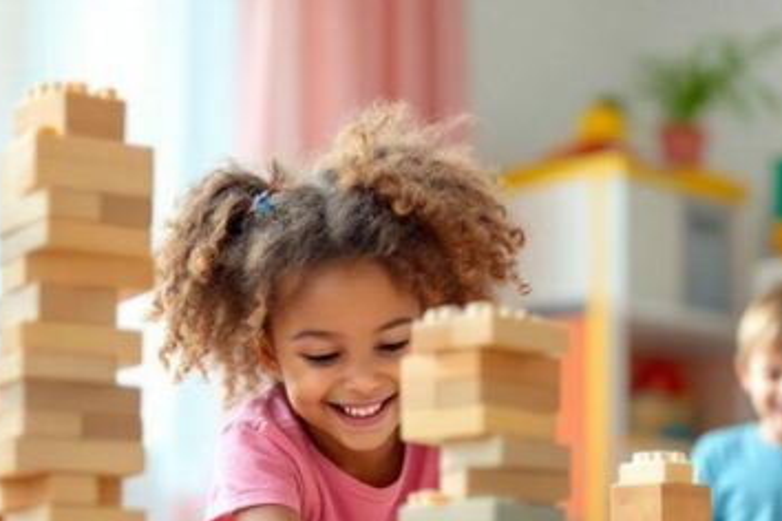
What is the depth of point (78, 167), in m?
1.515
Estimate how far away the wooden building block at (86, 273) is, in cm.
152.2
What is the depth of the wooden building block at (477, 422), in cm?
146.4
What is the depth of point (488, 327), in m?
1.456
